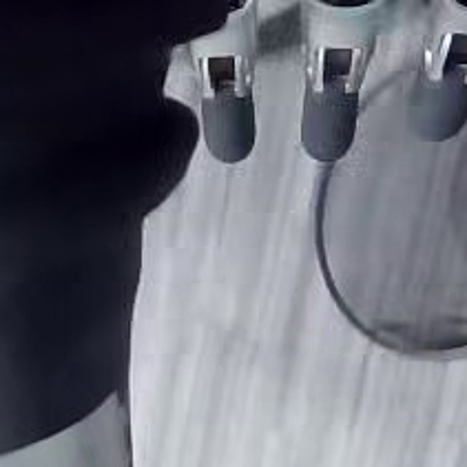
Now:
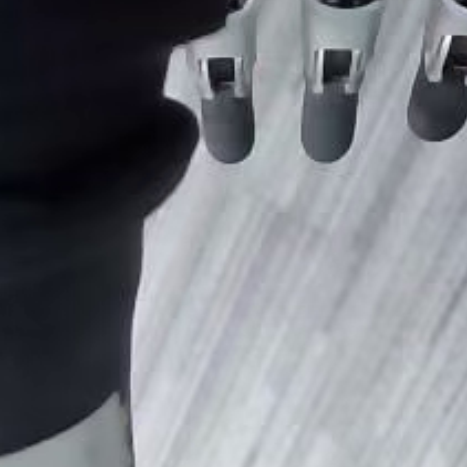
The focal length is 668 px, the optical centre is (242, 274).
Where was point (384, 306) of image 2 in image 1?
[312, 400]
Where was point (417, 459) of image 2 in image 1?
out of view
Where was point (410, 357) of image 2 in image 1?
[338, 440]
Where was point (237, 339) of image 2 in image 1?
[215, 446]
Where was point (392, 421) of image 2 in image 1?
out of view
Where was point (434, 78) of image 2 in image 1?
on the gripper
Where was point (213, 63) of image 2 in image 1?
on the gripper
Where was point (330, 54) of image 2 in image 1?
on the gripper
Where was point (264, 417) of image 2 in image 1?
out of view
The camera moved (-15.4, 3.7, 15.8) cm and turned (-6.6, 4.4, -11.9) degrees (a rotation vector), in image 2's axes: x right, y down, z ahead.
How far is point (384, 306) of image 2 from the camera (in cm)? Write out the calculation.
Match in image 1: (312, 400)
Lens distortion: small
With the camera's turn undone = (312, 400) rotated by (6.6, -4.4, 11.9) degrees = (241, 328)
Parallax in x = 241 - 384 = -143 px
Pixels from centre = 241 - 242 = -1 px
Depth = (focal length · move right - pixels from centre · move ahead) / parallax = (668 · (-15.4) - (-1) · 15.8) / (-143) = (-10287.2 - (-15.8)) / (-143) = -10271.4 / (-143) = 71.8 cm
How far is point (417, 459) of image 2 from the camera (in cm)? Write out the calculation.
Match in image 1: out of view, so can't triangulate
Depth ≈ 67.0 cm
